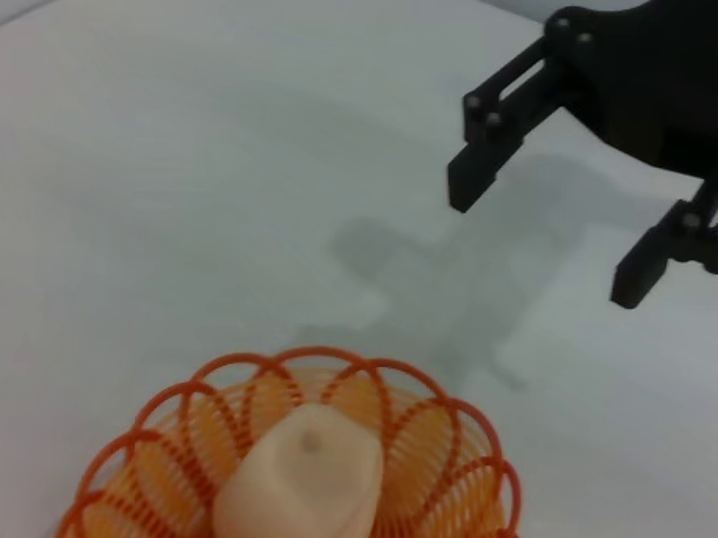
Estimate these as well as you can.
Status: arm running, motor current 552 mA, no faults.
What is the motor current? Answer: 552 mA
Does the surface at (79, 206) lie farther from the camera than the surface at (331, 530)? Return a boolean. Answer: True
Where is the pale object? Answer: The pale object is in the orange basket.
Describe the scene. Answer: An orange woven basket holding a pale, rounded object sits on a white surface. Dark gripper fingers come in from the upper right and cast a shadow on the surface. The gripper is not holding anything.
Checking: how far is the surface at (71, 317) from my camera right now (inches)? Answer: 16.3 inches
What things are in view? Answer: A basket, a pale rounded object, a white surface and a black gripper are in view.
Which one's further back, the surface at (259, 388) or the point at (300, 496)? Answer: The surface at (259, 388)
